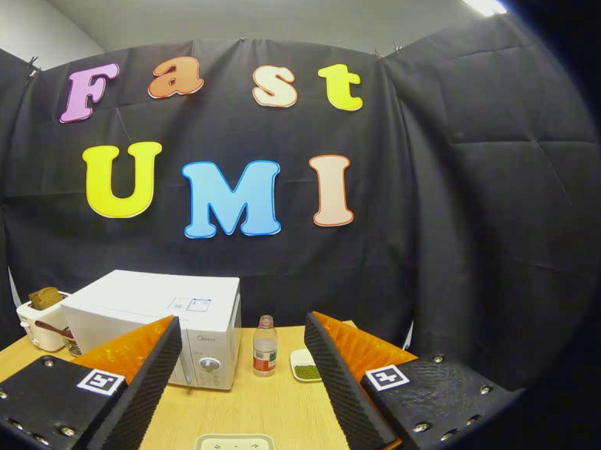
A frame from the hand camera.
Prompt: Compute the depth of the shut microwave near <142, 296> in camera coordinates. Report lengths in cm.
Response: 46.4 centimeters

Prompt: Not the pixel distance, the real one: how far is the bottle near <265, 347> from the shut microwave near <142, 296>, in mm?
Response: 320 millimeters

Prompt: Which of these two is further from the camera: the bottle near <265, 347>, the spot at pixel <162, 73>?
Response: The spot at pixel <162, 73>

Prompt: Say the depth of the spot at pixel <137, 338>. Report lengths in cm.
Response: 9.6 centimeters

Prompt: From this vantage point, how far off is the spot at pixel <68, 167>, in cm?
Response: 62.1 centimeters

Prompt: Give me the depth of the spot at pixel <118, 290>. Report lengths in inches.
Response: 18.2 inches

